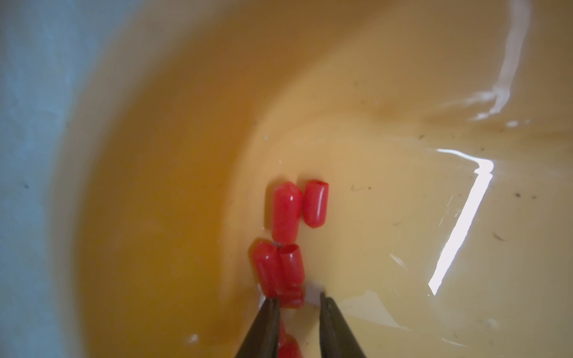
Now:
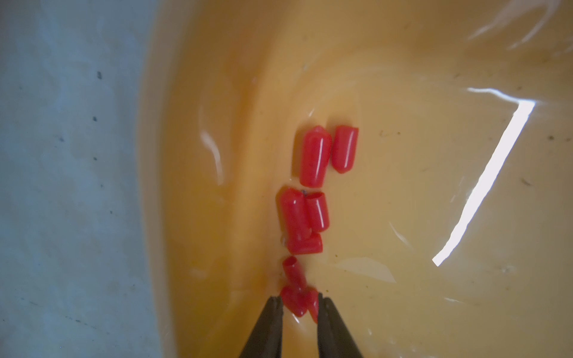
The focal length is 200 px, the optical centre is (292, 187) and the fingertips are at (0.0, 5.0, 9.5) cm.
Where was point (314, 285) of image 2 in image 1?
[294, 337]
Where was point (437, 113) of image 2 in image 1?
[405, 171]
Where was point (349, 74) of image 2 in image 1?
[316, 132]
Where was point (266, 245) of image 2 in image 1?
[241, 298]
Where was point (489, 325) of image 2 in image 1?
out of view
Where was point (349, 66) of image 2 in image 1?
[316, 125]
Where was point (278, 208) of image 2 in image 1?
[251, 261]
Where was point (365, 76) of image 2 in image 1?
[332, 134]
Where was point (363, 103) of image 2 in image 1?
[332, 159]
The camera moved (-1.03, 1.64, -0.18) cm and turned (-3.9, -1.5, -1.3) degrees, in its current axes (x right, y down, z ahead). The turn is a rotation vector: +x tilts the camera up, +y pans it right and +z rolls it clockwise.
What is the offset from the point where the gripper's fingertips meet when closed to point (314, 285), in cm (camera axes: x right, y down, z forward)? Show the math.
In image 1: (294, 337)
Lens distortion: small
With the camera's turn undone = (294, 337) rotated by (3.9, 1.5, 1.3) degrees = (296, 317)
Shift in y = 317 − 285 = 32 px
Pixels from centre = 317 − 187 = 130 px
Depth = (focal length × move down − pixels from centre × move ahead) ÷ shift = (200 × 1.64 − 130 × (-0.18)) ÷ 32 = (328 − (-23.4)) ÷ 32 = 351.4 ÷ 32 = 11.0 cm
Right of the camera ≈ 1.2 cm
Down from the camera ≈ 5.0 cm
From the fingertips = (right, down, depth) − fingertips = (1.2, 5.0, 11.0) − (0.0, 5.0, 9.5) = (1.2, 0.0, 1.5) cm
If I closed now, would that point be between the fingertips? maybe
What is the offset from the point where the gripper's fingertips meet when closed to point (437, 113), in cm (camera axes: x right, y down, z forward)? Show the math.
In image 1: (405, 171)
Lens distortion: small
With the camera's turn undone = (405, 171) rotated by (3.9, 1.5, 1.3) degrees = (413, 160)
Shift in y = 160 − 113 = 47 px
Pixels from centre = 160 − 187 = -27 px
Depth = (focal length × move down − pixels from centre × move ahead) ÷ shift = (200 × 1.64 − (-27) × (-0.18)) ÷ 47 = (328 − 4.86) ÷ 47 = 323.14 ÷ 47 = 6.9 cm
Right of the camera = (x − centre x) × depth ÷ focal length = (437 − 292) × 6.9 ÷ 200 = 5.0 cm
Down from the camera = (y − centre y) × depth ÷ focal length = (113 − 187) × 6.9 ÷ 200 = -2.6 cm
From the fingertips = (right, down, depth) − fingertips = (5.0, -2.6, 6.9) − (0.0, 5.0, 9.5) = (5.0, -7.6, -2.6) cm
If I closed now, would that point be between the fingertips? no
